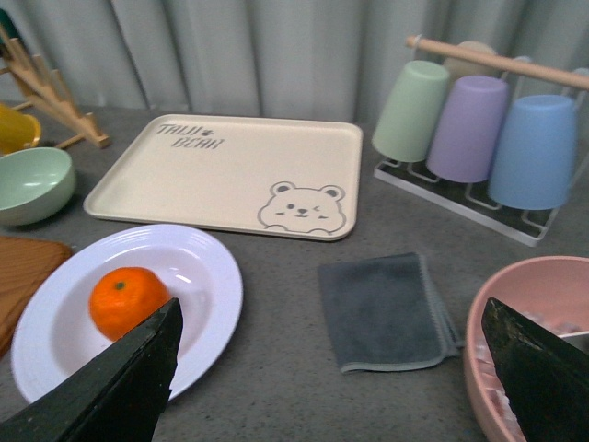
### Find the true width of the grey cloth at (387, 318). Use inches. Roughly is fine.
About 5in

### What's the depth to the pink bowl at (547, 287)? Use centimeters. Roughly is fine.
About 32cm

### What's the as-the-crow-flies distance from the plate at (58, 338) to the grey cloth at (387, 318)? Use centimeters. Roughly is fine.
About 33cm

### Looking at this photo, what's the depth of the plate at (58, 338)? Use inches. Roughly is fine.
About 14in

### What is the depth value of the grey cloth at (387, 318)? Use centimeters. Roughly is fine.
About 37cm

